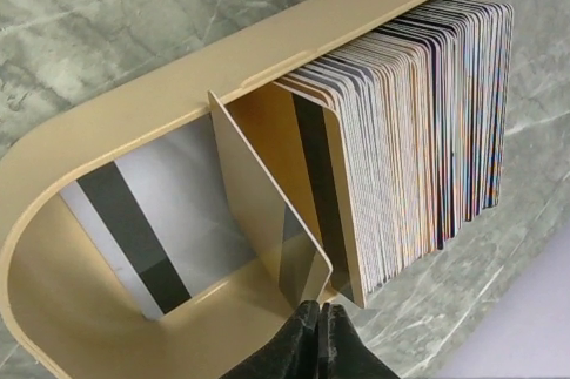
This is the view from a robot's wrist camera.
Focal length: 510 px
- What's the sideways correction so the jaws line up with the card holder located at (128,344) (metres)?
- Left: 0.075 m
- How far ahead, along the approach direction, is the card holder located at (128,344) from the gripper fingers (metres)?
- Roughly 0.015 m
